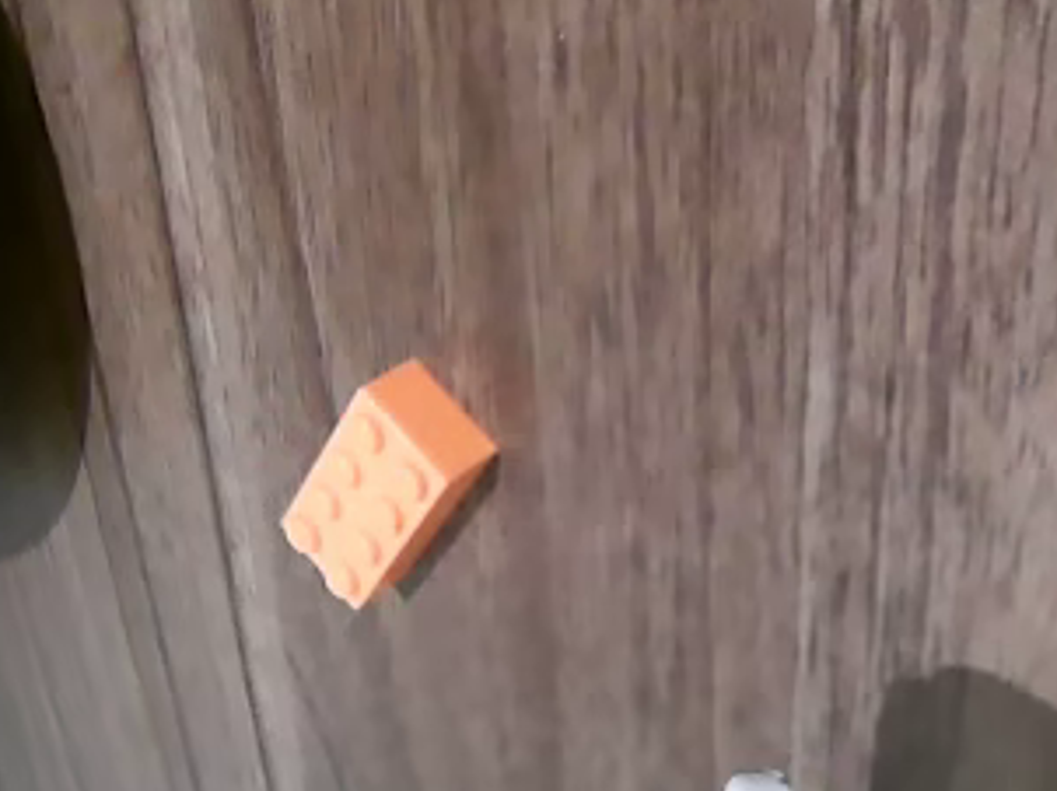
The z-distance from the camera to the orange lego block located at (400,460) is 15.8 centimeters.
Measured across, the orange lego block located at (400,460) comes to 1.9 centimeters.
